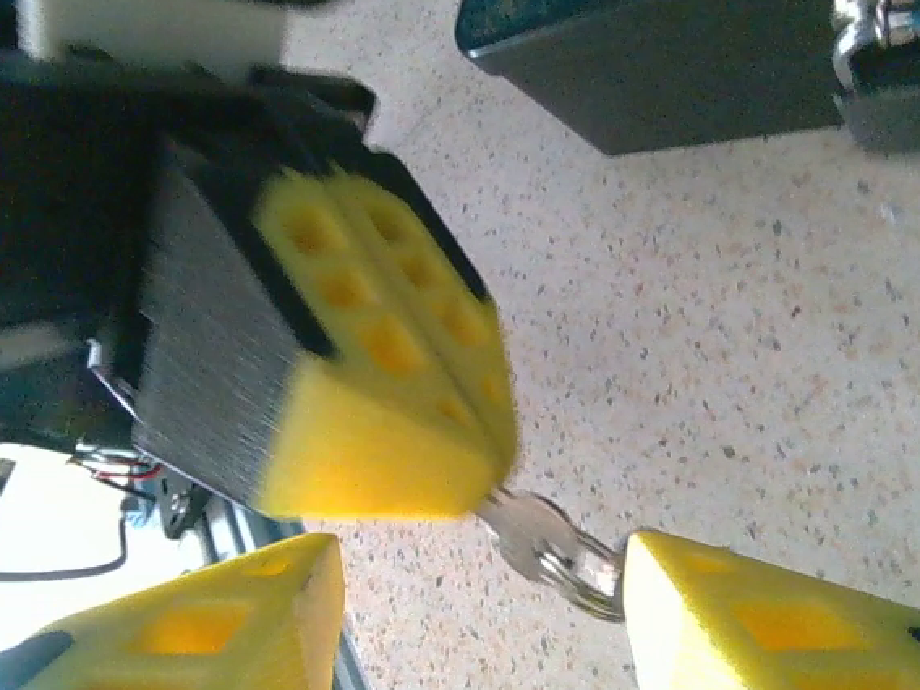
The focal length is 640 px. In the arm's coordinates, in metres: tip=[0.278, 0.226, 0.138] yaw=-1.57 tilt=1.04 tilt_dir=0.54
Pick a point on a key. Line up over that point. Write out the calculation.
Key: pixel (520, 530)
Going straight down, the gripper lands at: (584, 565)
Offset right in the picture ≈ -0.008 m
Offset up in the picture ≈ 0.006 m
Picture right, in the arm's axes = (cos(yaw), sin(yaw)) = (cos(-1.57), sin(-1.57)) = (0.001, -1.000)
Picture up, in the arm's axes = (-sin(yaw), cos(yaw)) = (1.000, 0.001)
Move = offset right * picture right + offset up * picture up = -0.008 * (0.001, -1.000) + 0.006 * (1.000, 0.001) = (0.006, 0.008) m
Goal = tip + move = (0.278, 0.226) + (0.006, 0.008) = (0.284, 0.234) m
Distance to move = sqrt(0.006^2 + 0.008^2) = 0.010 m
Lined up already (within 0.02 m)? 0.010 < 0.02, so yes
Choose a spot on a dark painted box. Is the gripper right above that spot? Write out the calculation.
Dark painted box: pixel (650, 31)
Going straight down, the gripper lands at: (584, 565)
Offset right in the picture ≈ 0.014 m
Offset up in the picture ≈ 0.137 m
Picture right, in the arm's axes = (cos(yaw), sin(yaw)) = (cos(-1.57), sin(-1.57)) = (0.001, -1.000)
Picture up, in the arm's axes = (-sin(yaw), cos(yaw)) = (1.000, 0.001)
Move = offset right * picture right + offset up * picture up = 0.014 * (0.001, -1.000) + 0.137 * (1.000, 0.001) = (0.137, -0.014) m
Goal = tip + move = (0.278, 0.226) + (0.137, -0.014) = (0.415, 0.212) m
Distance to move = sqrt(0.137^2 + (-0.014)^2) = 0.138 m
Lined up (within 0.02 m)? 0.138 >= 0.02, so no
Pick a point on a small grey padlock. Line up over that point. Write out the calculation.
Small grey padlock: pixel (901, 96)
Going straight down, the gripper lands at: (584, 565)
Offset right in the picture ≈ 0.062 m
Offset up in the picture ≈ 0.109 m
Picture right, in the arm's axes = (cos(yaw), sin(yaw)) = (cos(-1.57), sin(-1.57)) = (0.001, -1.000)
Picture up, in the arm's axes = (-sin(yaw), cos(yaw)) = (1.000, 0.001)
Move = offset right * picture right + offset up * picture up = 0.062 * (0.001, -1.000) + 0.109 * (1.000, 0.001) = (0.109, -0.062) m
Goal = tip + move = (0.278, 0.226) + (0.109, -0.062) = (0.387, 0.164) m
Distance to move = sqrt(0.109^2 + (-0.062)^2) = 0.125 m
Lined up already (within 0.02 m)? 0.125 >= 0.02, so no
